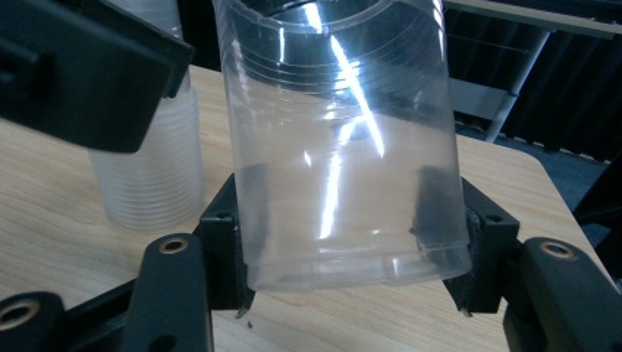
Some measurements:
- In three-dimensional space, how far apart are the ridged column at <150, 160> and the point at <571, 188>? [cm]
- ~202 centimeters
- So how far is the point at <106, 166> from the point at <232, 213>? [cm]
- About 17 centimeters apart.
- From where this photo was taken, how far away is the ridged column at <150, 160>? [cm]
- Roughly 20 centimeters.
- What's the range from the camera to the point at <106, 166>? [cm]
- 20 centimeters.
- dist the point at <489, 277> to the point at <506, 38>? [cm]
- 207 centimeters or so.
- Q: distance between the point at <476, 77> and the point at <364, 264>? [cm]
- About 212 centimeters.
